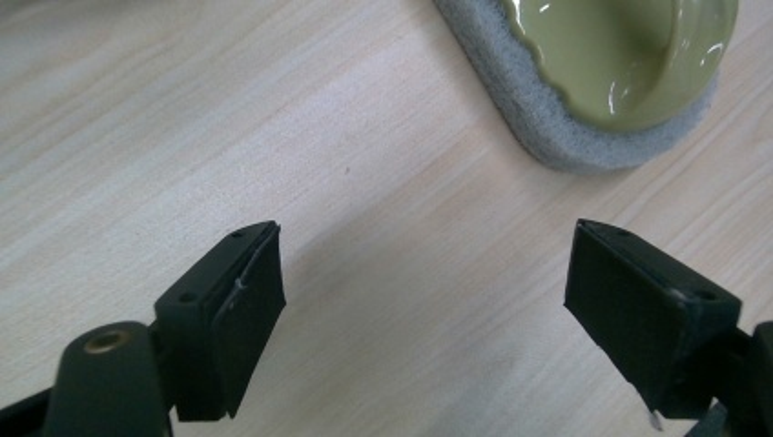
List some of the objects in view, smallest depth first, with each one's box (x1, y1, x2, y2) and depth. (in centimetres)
- green ceramic dish: [501, 0, 738, 131], 12.5 cm
- gray sponge: [434, 0, 716, 173], 13.2 cm

